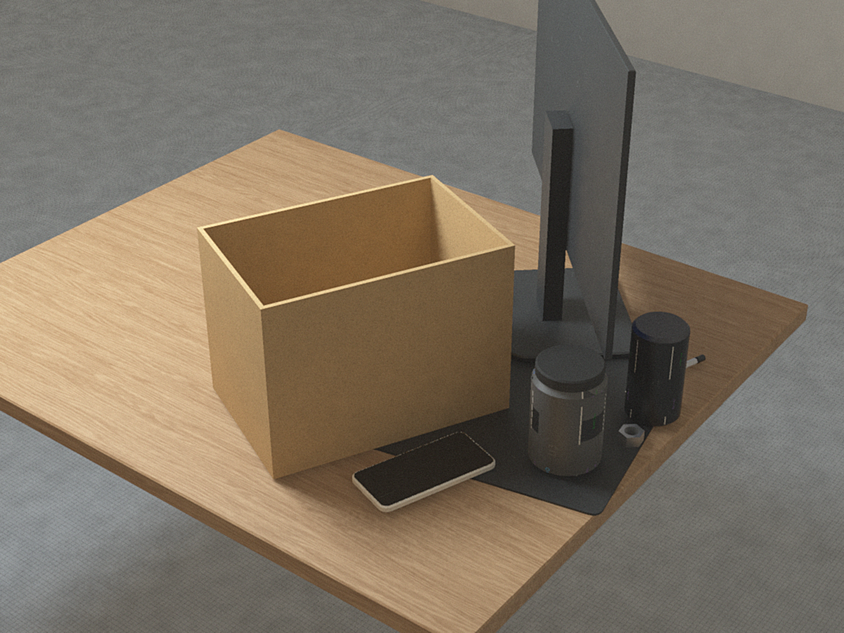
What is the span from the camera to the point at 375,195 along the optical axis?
1.629m

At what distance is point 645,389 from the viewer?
1.563 metres

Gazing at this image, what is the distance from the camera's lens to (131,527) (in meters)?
2.556

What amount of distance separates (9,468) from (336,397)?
1432 millimetres

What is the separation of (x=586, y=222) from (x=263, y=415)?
1.425 ft

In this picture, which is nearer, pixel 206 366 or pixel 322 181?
pixel 206 366

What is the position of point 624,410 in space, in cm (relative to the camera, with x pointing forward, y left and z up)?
(161.0, -24.0, -11.1)

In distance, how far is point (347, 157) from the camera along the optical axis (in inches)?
87.63

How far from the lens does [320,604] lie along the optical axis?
7.806 ft

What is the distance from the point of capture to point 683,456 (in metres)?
2.735

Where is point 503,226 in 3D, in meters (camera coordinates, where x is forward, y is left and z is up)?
(2.020, -0.121, 0.133)

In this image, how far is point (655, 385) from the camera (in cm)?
155.5

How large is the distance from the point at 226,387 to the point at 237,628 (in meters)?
0.864

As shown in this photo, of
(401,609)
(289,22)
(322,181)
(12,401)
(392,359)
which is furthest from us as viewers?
(289,22)

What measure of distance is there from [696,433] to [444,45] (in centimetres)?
229.9

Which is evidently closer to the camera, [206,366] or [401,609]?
[401,609]

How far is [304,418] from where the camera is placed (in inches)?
58.58
